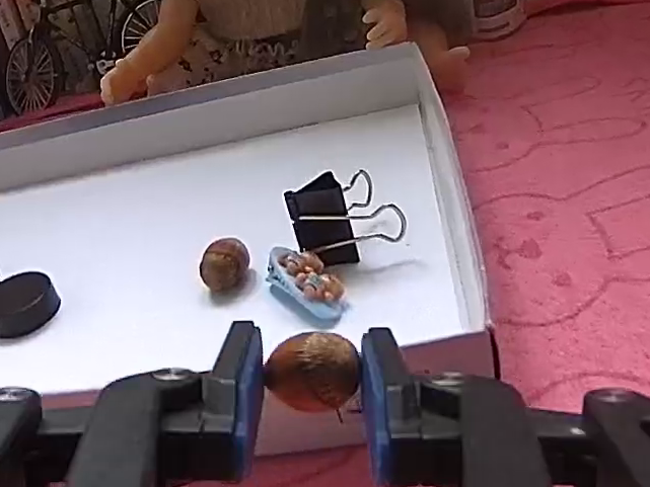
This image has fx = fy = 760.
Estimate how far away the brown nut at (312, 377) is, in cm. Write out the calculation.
Actual size ≈ 1.4 cm
Edge pixels: (312, 332), (312, 413)
Size in pixels = 413 - 332 = 81 px
Distance from the camera = focal length * actual size / size in pixels = 760 * 1.4 / 81 = 13.1 cm
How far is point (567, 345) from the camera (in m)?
0.218
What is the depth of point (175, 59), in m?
0.455
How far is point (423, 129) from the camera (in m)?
0.363
